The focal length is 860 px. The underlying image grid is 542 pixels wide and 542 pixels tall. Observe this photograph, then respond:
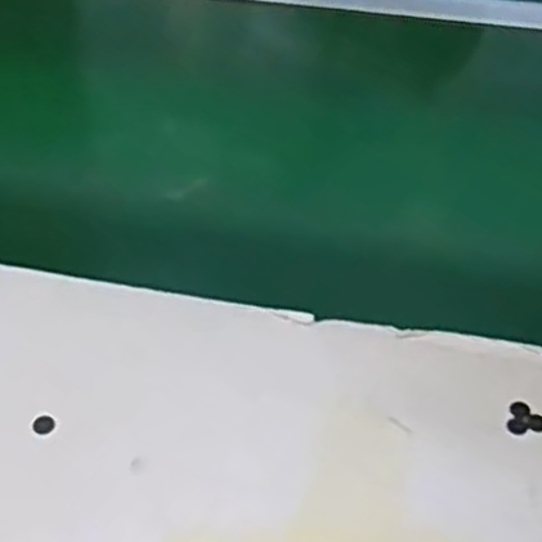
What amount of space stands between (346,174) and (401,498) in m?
1.000

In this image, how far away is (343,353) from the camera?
17.76 inches

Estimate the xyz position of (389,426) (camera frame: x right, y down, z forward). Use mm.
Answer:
(57, 75, 420)

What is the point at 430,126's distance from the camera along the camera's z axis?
1.298 m

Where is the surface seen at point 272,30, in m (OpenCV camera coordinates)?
(0.002, -0.359, 1.277)

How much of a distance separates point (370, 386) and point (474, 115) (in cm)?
92.6

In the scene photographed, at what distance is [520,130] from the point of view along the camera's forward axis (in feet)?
4.169

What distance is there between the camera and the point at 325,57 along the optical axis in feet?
4.233

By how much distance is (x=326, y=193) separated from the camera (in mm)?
1369

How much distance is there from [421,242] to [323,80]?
0.958 ft

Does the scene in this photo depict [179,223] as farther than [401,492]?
Yes

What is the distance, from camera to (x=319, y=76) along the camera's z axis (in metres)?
1.302

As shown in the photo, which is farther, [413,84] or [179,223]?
[179,223]

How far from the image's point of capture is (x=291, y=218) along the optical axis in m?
1.389

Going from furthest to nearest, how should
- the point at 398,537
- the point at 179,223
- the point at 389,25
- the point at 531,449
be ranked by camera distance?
the point at 179,223, the point at 389,25, the point at 531,449, the point at 398,537

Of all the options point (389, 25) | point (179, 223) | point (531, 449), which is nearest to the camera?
point (531, 449)

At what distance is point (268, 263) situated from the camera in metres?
1.424

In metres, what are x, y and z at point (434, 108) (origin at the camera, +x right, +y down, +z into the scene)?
(0.243, -0.242, 1.289)

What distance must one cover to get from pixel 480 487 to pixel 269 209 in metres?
1.023

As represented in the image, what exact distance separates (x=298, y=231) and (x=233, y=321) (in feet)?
3.055

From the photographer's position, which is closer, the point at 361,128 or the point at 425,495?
the point at 425,495

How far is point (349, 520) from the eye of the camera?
378mm

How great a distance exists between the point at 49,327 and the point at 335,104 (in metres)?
0.926
